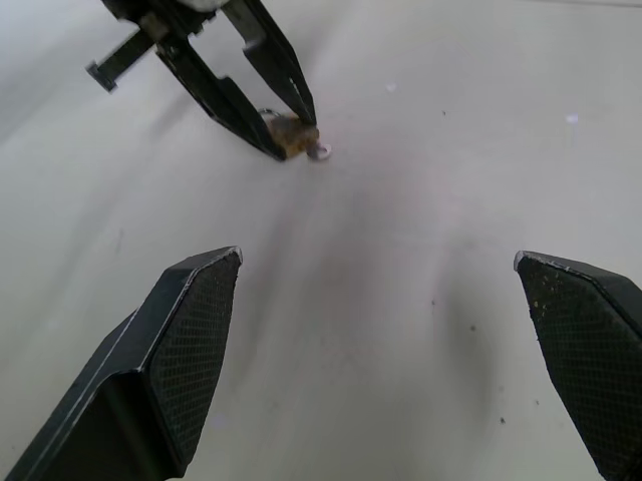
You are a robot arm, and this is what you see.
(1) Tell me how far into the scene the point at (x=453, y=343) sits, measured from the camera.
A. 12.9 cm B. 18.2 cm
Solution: A
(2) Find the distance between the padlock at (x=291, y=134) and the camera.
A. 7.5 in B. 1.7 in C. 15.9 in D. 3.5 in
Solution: A
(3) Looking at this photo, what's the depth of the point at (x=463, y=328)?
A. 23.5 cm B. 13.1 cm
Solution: B
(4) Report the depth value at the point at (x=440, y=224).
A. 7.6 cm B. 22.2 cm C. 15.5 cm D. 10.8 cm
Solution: C
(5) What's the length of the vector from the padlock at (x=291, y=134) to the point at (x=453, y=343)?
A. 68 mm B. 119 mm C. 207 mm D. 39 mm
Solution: B
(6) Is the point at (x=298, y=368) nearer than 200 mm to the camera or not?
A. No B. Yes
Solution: B
